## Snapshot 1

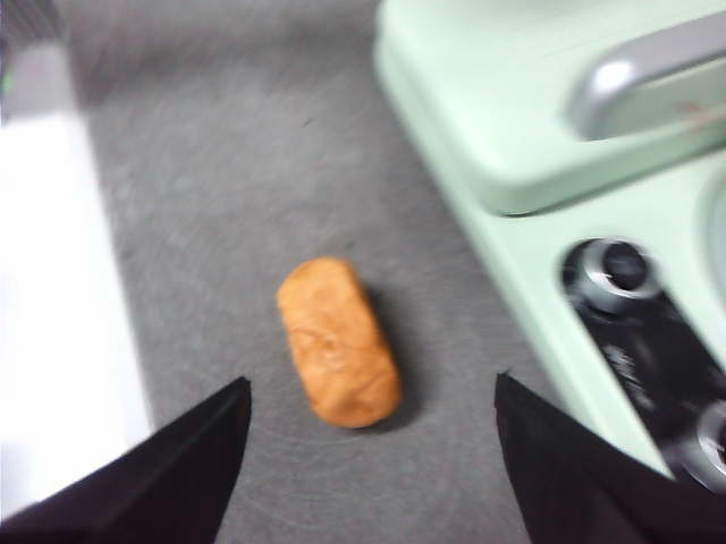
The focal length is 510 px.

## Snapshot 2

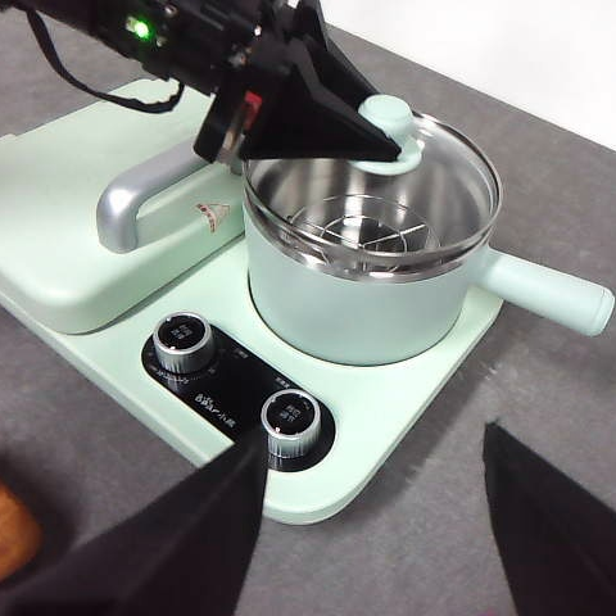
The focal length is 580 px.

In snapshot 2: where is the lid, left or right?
Right

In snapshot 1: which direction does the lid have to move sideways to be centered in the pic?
Left

